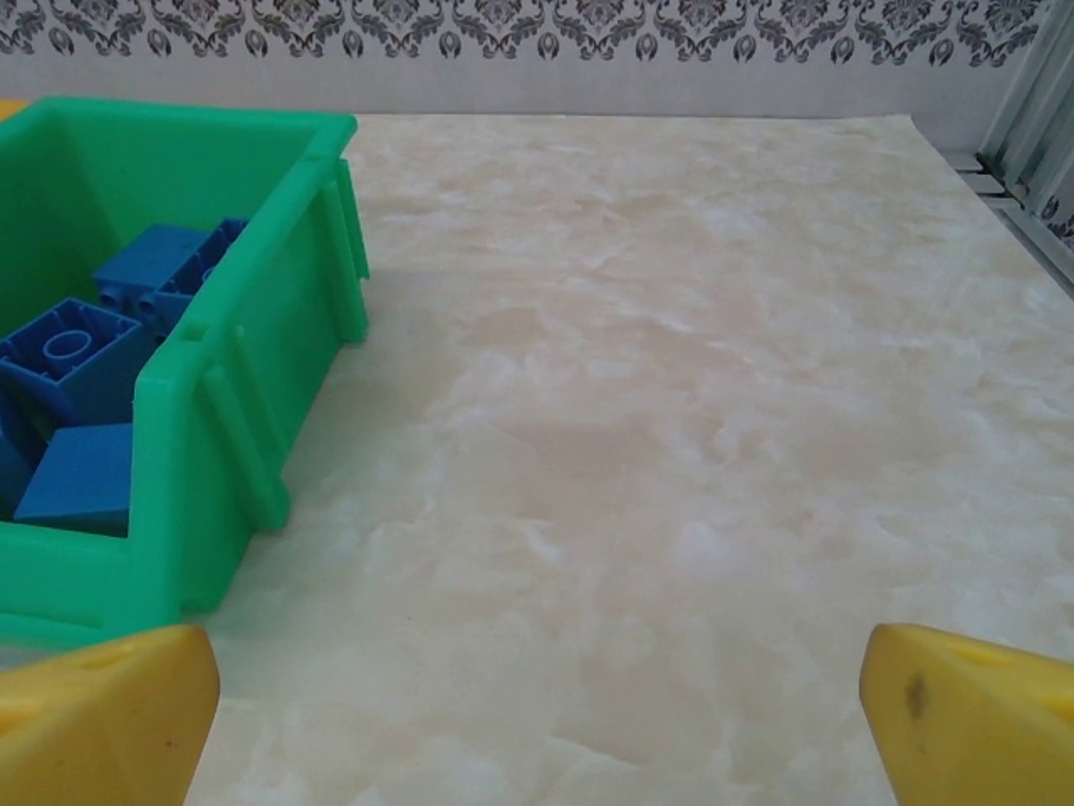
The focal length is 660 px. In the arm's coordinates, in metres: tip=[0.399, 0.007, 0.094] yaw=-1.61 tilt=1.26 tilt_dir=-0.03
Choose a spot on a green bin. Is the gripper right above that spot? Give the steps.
Green bin: at (218, 437)
Where the gripper would land: below the picture
Offset right in the picture ≈ -0.080 m
Offset up in the picture ≈ 0.070 m
Picture right, in the arm's axes = (cos(yaw), sin(yaw)) = (cos(-1.61), sin(-1.61)) = (-0.039, -0.999)
Picture up, in the arm's axes = (-sin(yaw), cos(yaw)) = (0.999, -0.039)
Move = offset right · picture right + offset up · picture up = -0.080 · (-0.039, -0.999) + 0.070 · (0.999, -0.039) = (0.073, 0.077) m
New position = tip + move = (0.399, 0.007) + (0.073, 0.077) = (0.472, 0.084) m
Length of the move = √(0.073² + 0.077²) = 0.106 m
Lined up (within 0.02 m)? 0.106 ≥ 0.02, so no
